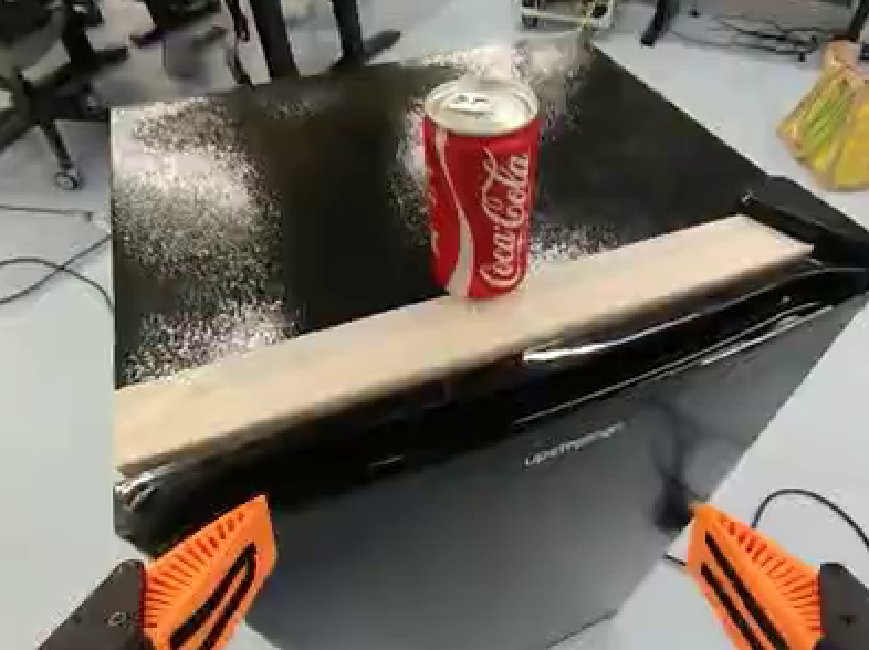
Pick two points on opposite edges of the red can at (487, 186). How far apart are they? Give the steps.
Real size ≈ 5.6 cm
Edge pixels: (425, 186), (536, 186)
Apparent size = 536 - 425 = 111 px
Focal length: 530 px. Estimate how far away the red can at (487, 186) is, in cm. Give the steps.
Distance = focal length × real size / apparent size = 530 × 5.6 / 111 = 26.7 cm
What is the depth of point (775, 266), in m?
0.35
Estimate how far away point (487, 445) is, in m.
0.30
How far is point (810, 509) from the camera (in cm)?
113.1
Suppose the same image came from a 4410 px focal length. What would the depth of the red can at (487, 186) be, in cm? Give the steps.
Distance = focal length × real size / apparent size = 4410 × 5.6 / 111 = 222.5 cm
